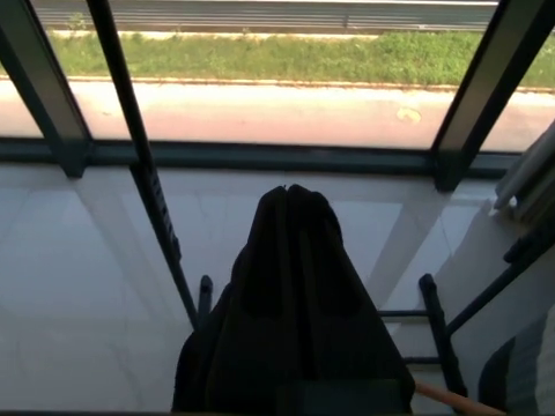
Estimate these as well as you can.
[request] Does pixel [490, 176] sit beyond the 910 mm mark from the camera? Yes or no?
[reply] Yes
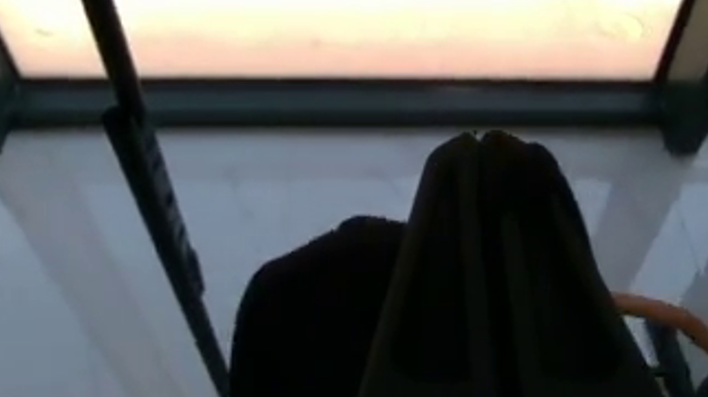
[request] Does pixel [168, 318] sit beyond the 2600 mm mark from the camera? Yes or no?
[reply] No
